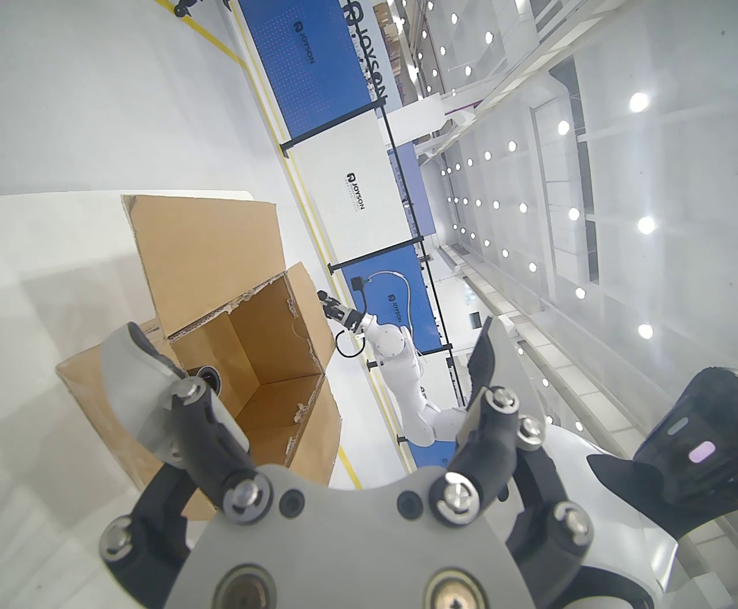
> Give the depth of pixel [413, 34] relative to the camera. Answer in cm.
607.3
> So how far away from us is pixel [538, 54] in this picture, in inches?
157.5
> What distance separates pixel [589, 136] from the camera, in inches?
163.3
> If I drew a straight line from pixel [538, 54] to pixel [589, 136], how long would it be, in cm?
153.0
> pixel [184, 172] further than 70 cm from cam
Yes.
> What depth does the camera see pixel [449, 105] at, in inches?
211.4
